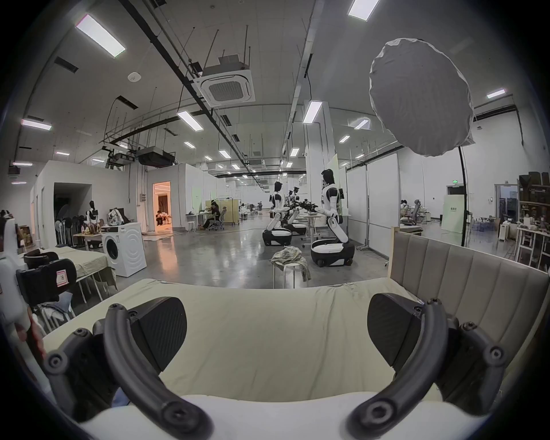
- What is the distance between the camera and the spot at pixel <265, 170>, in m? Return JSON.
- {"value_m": 8.56}
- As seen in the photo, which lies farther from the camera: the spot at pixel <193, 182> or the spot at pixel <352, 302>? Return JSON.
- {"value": "spot at pixel <193, 182>"}
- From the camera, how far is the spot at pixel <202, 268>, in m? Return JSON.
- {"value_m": 2.56}
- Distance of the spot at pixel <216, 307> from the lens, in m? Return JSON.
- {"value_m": 0.79}
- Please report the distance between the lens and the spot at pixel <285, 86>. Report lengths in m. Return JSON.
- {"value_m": 4.45}
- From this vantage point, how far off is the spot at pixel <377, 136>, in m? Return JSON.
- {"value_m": 7.33}
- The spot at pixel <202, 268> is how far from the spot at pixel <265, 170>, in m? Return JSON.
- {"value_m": 7.01}
